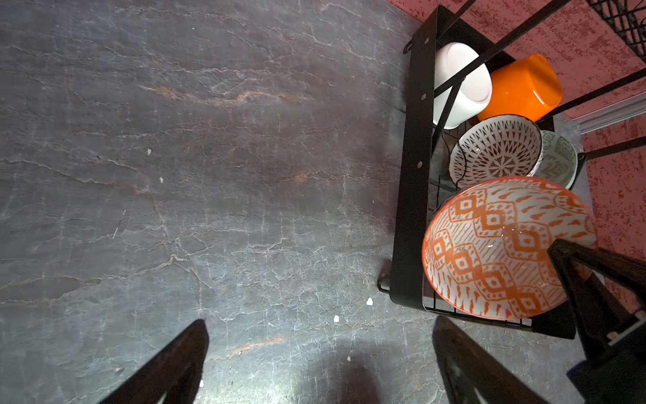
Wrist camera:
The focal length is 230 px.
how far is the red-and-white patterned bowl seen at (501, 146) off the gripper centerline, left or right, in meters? Should be 0.282 m right.
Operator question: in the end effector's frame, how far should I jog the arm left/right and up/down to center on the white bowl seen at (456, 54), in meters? The sideways and vertical offset from the gripper's axis to the white bowl seen at (456, 54) is 0.195 m right and 0.117 m up.
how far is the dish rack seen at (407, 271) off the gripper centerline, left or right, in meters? Should be 0.098 m right.
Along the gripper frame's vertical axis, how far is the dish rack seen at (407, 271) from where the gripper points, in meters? The gripper's vertical error to the dish rack seen at (407, 271), expressed in its own frame, is 0.090 m down.
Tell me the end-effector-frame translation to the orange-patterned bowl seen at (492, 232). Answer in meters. Move 0.168 m right, 0.036 m down and 0.120 m forward.
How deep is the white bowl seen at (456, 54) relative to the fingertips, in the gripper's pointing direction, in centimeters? 30.6 cm along the approach axis.
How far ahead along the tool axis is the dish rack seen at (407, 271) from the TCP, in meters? Estimated 0.129 m.
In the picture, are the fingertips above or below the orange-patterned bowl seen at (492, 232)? The fingertips appear below the orange-patterned bowl seen at (492, 232) in the picture.
